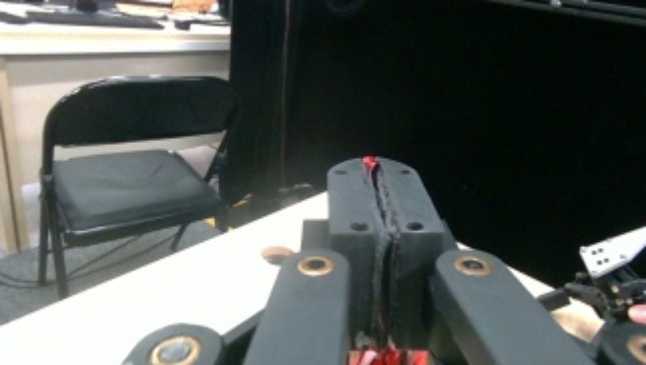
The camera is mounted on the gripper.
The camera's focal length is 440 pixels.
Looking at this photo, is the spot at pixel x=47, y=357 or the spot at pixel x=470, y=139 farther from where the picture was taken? spot at pixel x=470, y=139
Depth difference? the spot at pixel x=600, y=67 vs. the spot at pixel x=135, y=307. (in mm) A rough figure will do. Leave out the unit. 636
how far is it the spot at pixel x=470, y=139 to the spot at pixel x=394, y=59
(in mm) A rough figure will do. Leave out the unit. 373
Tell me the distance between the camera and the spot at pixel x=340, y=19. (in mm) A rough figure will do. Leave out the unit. 1551
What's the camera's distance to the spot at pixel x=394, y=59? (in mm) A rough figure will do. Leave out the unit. 1461
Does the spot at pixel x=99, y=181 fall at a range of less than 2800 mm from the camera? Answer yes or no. yes
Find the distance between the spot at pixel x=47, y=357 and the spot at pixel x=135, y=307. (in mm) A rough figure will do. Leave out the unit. 91
